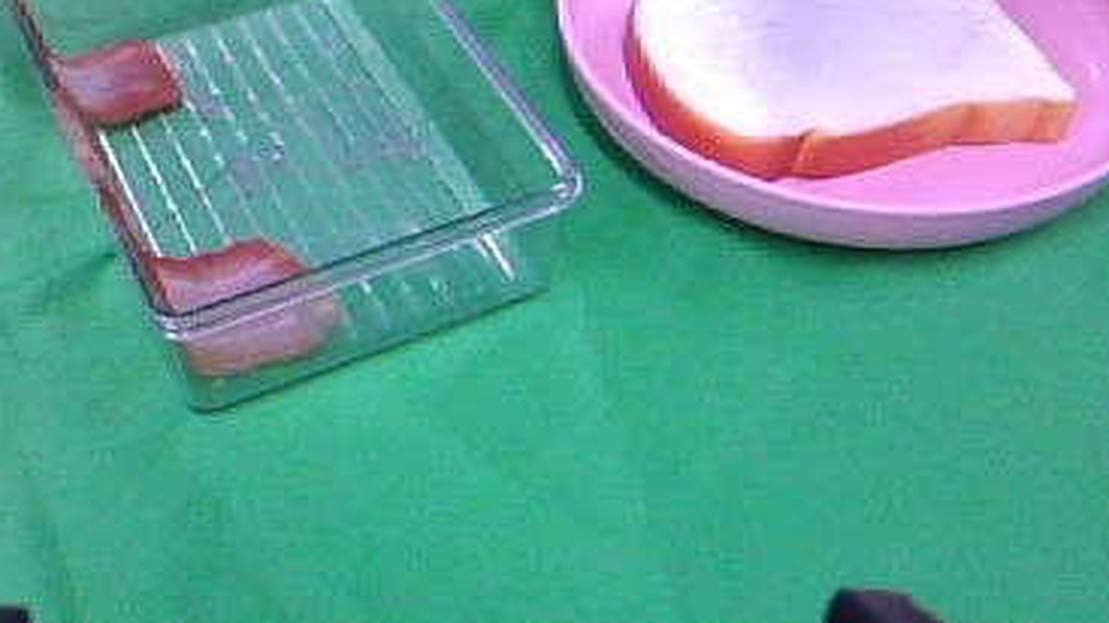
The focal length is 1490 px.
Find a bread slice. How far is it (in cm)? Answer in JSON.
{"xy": [841, 52], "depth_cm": 50.8}
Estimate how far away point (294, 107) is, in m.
0.529
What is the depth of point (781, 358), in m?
0.455
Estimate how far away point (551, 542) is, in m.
0.413
